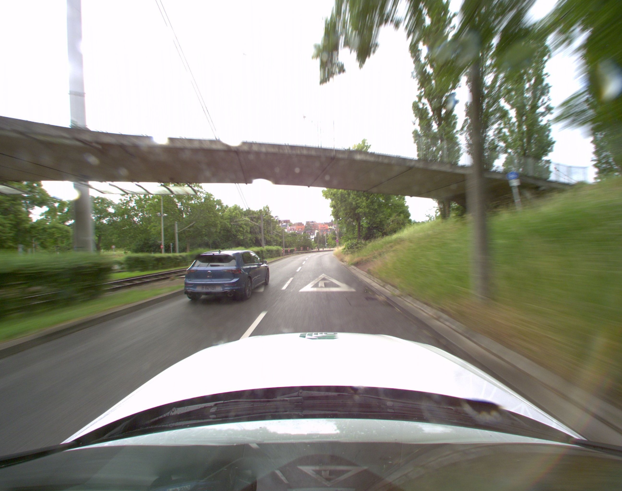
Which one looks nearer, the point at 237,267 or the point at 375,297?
the point at 237,267

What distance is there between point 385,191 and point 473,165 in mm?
11588

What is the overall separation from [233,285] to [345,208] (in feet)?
49.5

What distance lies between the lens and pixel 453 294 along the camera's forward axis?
4.43 meters

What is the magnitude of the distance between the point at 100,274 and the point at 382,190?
46.7ft

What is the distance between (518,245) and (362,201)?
49.7 feet

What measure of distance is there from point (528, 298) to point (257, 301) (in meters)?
5.87

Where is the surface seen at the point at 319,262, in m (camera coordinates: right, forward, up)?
(0.42, 22.06, -1.74)

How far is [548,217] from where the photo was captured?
5929mm

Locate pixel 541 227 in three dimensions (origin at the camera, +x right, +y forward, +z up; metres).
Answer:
(5.40, 5.56, 0.40)

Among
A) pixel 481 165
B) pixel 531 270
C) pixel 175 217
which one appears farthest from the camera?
pixel 175 217

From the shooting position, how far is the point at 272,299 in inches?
269

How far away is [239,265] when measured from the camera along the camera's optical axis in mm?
6477

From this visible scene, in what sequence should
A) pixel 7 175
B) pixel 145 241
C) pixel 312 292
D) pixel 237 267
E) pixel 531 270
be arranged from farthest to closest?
1. pixel 145 241
2. pixel 7 175
3. pixel 312 292
4. pixel 237 267
5. pixel 531 270

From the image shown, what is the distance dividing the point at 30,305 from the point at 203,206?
48.1m

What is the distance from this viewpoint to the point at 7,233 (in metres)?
26.1

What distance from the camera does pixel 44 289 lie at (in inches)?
228

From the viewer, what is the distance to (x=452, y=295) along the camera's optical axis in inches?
186

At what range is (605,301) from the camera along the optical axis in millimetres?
2636

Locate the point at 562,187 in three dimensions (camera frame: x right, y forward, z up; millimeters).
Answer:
(15063, 14160, 3382)

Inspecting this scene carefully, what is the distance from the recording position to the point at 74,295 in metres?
6.56

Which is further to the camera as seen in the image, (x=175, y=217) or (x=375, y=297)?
(x=175, y=217)

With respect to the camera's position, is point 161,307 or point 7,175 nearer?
point 161,307
